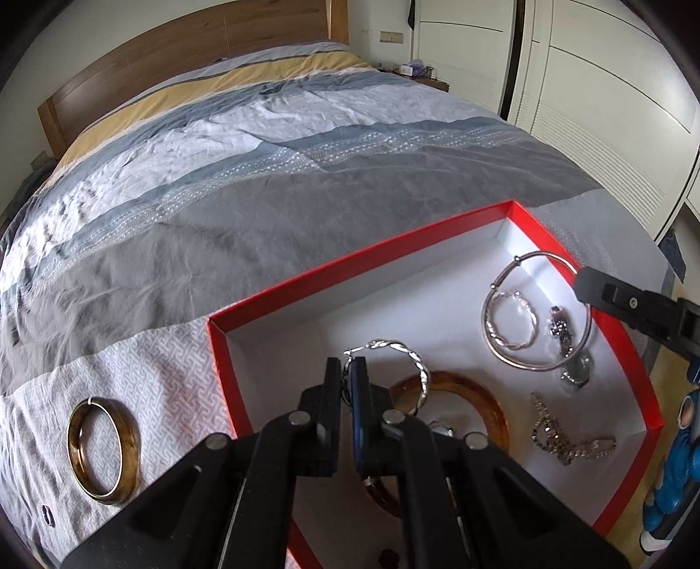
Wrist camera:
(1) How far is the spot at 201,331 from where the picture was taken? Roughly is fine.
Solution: Roughly 0.15 metres.
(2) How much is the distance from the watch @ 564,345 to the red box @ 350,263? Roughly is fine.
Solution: Roughly 0.15 metres.
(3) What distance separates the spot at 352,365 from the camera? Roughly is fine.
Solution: Roughly 0.11 metres.
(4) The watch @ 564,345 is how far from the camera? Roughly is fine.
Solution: Roughly 0.13 metres.
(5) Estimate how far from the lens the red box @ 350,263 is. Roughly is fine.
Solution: Roughly 0.13 metres.
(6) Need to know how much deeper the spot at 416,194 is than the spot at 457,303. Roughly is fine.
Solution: Roughly 0.07 metres.
